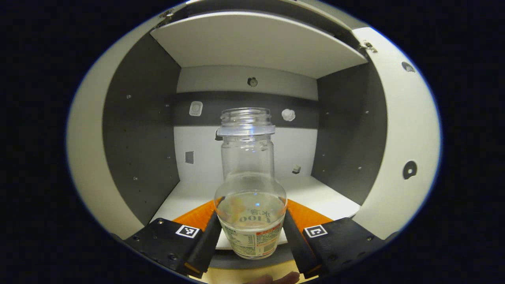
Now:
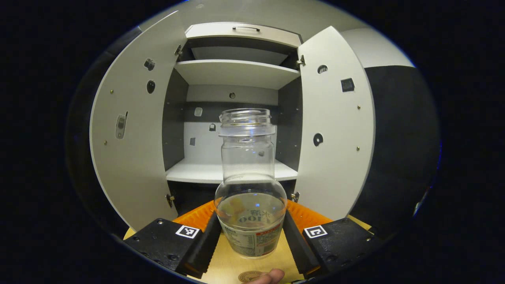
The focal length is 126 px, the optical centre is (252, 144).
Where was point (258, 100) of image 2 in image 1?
[291, 91]
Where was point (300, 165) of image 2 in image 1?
[369, 198]
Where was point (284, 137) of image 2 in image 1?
[331, 148]
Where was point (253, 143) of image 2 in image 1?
moved
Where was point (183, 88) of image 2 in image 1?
[171, 73]
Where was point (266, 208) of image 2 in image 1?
moved
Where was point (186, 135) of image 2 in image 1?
[179, 147]
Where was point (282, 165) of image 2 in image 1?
[328, 189]
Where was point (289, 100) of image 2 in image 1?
[343, 95]
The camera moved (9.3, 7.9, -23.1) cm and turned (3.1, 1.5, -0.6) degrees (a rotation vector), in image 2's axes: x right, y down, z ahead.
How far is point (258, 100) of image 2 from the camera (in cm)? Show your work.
In image 1: (291, 91)
Lens distortion: too large to triangulate
Depth ≈ 61.4 cm
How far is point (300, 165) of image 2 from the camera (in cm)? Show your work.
In image 1: (369, 198)
Lens distortion: too large to triangulate
Depth ≈ 39.6 cm
